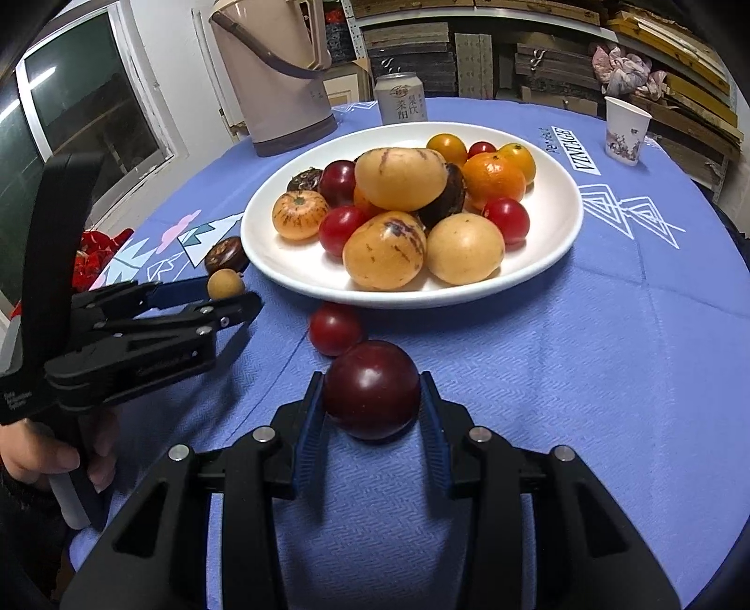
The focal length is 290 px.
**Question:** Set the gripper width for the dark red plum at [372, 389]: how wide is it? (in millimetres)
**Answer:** 39 millimetres

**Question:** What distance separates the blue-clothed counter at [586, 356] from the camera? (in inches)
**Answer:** 5 inches

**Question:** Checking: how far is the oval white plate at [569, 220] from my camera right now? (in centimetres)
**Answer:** 14 centimetres

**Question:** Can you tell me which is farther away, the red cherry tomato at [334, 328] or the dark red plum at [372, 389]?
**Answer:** The red cherry tomato

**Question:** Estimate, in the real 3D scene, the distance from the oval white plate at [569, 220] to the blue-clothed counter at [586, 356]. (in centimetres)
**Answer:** 8 centimetres

